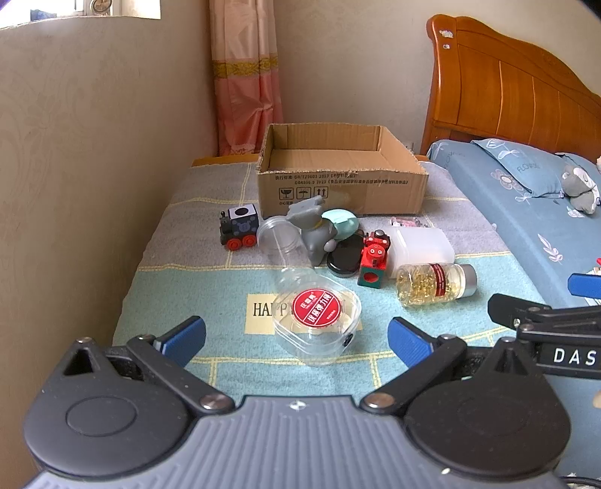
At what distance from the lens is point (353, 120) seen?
120.4 centimetres

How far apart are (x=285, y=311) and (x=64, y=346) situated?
28.7cm

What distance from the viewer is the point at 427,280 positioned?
26.9cm

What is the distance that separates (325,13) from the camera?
866 mm

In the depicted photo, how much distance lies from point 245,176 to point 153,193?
0.200 m

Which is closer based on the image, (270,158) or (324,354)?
(324,354)

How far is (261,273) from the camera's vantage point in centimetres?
33.5

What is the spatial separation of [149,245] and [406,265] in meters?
0.343

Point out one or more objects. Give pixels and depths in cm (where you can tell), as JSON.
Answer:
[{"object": "mint-green case", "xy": [342, 223]}, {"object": "red round label", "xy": [319, 320], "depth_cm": 23.9}, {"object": "black round lid", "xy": [346, 258], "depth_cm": 33.7}, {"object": "black toy train", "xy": [240, 227], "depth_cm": 34.6}, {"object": "open cardboard box", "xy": [338, 187], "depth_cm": 38.2}, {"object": "towel-covered table", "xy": [210, 285], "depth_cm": 31.9}]

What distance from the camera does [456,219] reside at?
0.421 meters

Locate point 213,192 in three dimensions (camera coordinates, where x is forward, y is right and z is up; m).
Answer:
(0.467, -0.147, 0.105)

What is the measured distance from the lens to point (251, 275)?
13.12 inches

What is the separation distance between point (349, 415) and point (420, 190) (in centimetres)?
39.7

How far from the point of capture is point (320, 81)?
1.077 meters

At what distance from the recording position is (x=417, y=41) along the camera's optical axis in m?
0.916

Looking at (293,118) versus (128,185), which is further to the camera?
(293,118)

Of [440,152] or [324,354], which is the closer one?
[324,354]

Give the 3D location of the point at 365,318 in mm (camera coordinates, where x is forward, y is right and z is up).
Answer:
(286, 72, -69)
